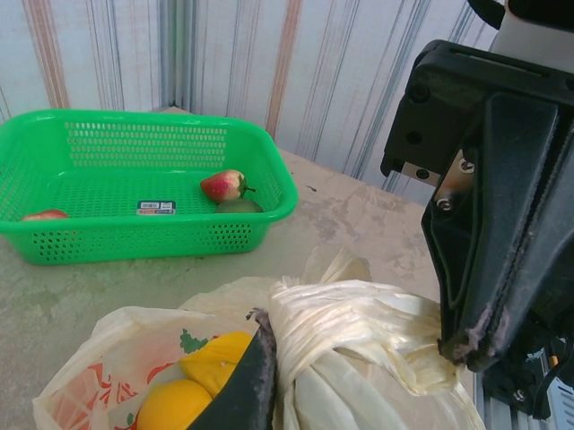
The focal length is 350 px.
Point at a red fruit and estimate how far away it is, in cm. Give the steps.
Position in the image: (226, 185)
Endpoints: (207, 195), (244, 178)
Apparent size = √((244 - 207)² + (195 - 178)²) = 41 px
Actual size ≈ 6.4 cm
Depth = focal length · actual size / apparent size = 350 · 6.4 / 41 = 54.6 cm
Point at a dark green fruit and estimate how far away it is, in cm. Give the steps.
Position in the image: (239, 205)
Endpoints: (218, 206), (259, 205)
Apparent size = √((259 - 218)² + (206 - 205)²) = 41 px
Actual size ≈ 5.8 cm
Depth = focal length · actual size / apparent size = 350 · 5.8 / 41 = 49.5 cm
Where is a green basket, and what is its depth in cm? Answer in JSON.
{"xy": [88, 165], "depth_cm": 56.1}
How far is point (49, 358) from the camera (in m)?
0.340
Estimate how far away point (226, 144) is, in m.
0.613
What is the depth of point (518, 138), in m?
0.102
